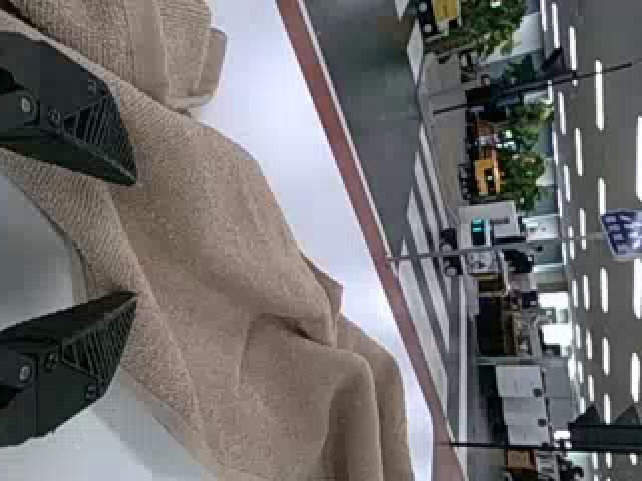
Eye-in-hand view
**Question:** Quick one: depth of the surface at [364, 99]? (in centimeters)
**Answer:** Approx. 382.9 cm

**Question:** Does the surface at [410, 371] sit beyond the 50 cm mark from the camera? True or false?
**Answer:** True

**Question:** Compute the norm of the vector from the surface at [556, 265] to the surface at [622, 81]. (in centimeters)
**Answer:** Approx. 510.4 cm

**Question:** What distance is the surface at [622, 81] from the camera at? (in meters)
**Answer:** Approx. 6.540 m

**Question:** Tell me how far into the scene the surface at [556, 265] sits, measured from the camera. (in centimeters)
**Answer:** Approx. 1057.8 cm

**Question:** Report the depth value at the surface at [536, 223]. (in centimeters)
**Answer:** Approx. 1161.8 cm

